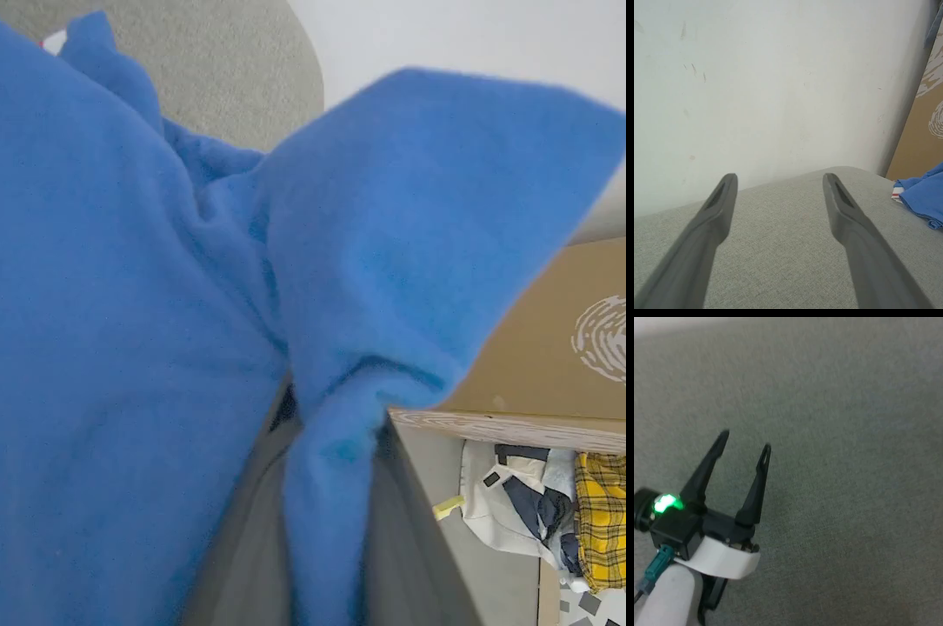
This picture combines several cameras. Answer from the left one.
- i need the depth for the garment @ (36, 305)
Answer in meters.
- Roughly 0.119 meters.
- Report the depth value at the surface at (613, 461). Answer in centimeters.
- Roughly 86.3 centimeters.
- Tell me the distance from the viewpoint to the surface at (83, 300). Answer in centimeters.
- Roughly 12.0 centimeters.
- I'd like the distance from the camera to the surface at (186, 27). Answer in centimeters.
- Roughly 24.1 centimeters.
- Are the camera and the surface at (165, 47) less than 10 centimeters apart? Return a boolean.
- False
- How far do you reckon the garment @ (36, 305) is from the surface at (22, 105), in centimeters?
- Roughly 6.4 centimeters.
